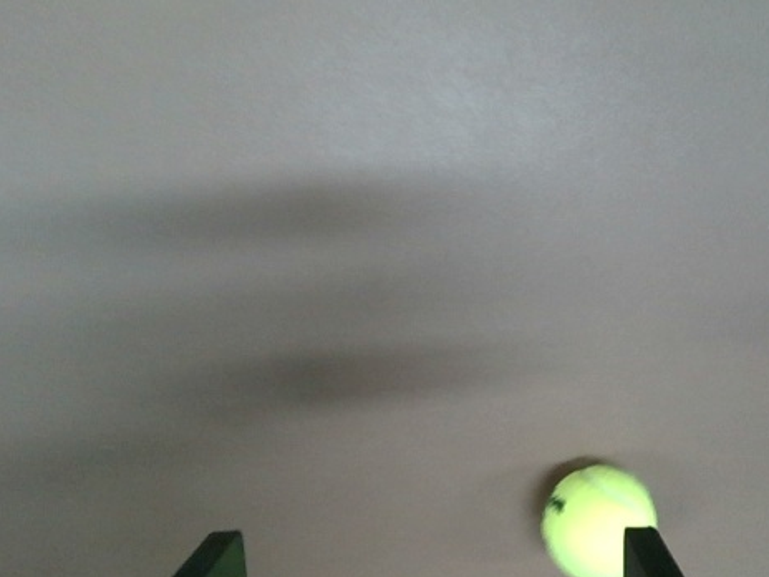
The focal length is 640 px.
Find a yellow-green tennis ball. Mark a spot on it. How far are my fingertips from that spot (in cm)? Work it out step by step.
Where the fingertips would meet: pixel (435, 541), depth ≈ 16.4 cm
Yellow-green tennis ball: pixel (590, 511), depth ≈ 37.1 cm
Forward = object depth - fingertip depth = 37.1 - 16.4 = 20.7 cm
Right of the fingertips ≈ 7.6 cm
Down from the fingertips ≈ 5.8 cm
Straight-line distance = √(forward² + right² + down²) = √(20.7² + 7.6² + 5.8²) = 22.8 cm
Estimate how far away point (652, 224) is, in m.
0.390
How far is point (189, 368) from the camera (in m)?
0.370
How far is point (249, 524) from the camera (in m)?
0.397
